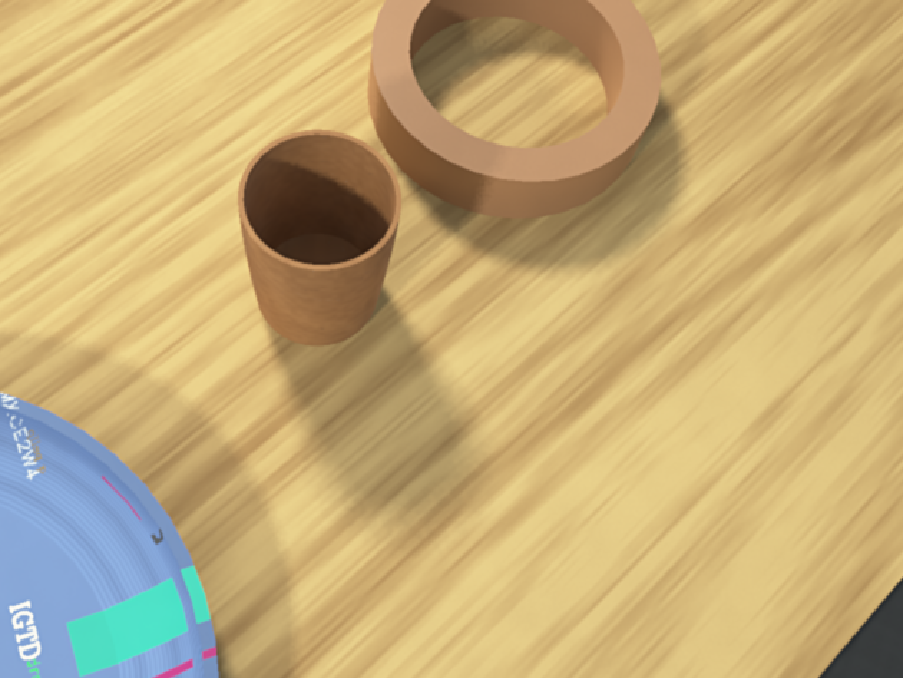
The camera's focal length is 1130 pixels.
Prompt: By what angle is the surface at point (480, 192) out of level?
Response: 90 degrees

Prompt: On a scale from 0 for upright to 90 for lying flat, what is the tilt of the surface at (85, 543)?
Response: 66 degrees

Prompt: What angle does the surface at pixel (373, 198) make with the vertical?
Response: 3 degrees

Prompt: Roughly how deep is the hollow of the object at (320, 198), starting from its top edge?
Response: 5.3 cm

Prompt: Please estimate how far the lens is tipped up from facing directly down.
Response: 26 degrees

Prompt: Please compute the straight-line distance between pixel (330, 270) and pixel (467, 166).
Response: 8.2 cm

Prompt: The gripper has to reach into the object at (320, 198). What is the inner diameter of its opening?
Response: 4.4 cm

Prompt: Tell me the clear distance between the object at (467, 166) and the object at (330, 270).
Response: 3.3 cm

